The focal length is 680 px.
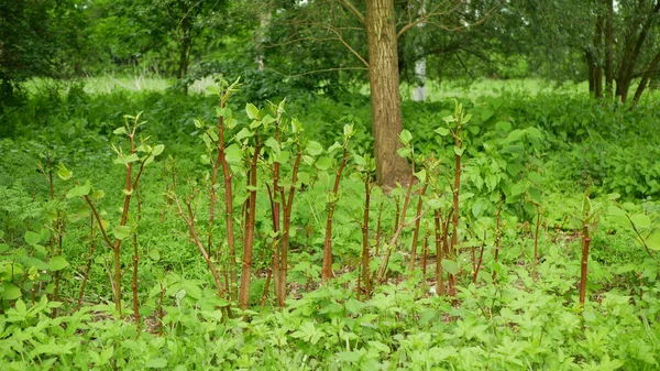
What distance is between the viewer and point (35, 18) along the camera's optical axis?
31.4 feet

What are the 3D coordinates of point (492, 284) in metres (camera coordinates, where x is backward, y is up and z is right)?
(-3.45, -0.50, 0.83)

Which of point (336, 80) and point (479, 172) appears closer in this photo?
point (479, 172)

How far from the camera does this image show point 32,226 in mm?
3979

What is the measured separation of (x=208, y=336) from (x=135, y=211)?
264 centimetres

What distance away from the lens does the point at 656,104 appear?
10.5 m

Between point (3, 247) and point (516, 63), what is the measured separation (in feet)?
25.8

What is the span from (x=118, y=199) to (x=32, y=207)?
6.76 ft

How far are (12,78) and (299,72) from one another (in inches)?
153

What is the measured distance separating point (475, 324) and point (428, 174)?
0.76 metres

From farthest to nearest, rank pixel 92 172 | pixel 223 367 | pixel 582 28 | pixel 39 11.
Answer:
pixel 39 11 → pixel 582 28 → pixel 92 172 → pixel 223 367

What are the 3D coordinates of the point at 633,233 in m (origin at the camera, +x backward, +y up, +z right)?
(-4.58, -0.33, 2.05)

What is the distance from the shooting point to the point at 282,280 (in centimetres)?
343

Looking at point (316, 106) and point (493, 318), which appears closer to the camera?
point (493, 318)

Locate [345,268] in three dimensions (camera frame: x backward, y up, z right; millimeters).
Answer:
(-4637, -565, 109)

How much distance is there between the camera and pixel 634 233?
4.55m

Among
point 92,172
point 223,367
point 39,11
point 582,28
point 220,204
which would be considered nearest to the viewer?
point 223,367

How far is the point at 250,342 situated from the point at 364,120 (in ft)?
18.3

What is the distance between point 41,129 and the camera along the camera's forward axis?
346 inches

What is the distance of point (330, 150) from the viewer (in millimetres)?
3082

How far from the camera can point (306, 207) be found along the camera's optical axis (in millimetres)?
5121

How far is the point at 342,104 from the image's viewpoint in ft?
30.1

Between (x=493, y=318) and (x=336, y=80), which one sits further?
(x=336, y=80)
